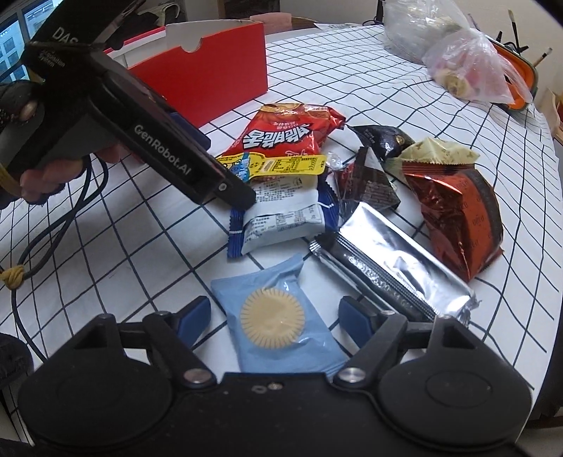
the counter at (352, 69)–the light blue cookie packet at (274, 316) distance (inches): 18.2
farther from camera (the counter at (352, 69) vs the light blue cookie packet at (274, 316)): counter
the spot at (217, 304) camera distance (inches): 6.5
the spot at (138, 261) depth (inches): 7.3
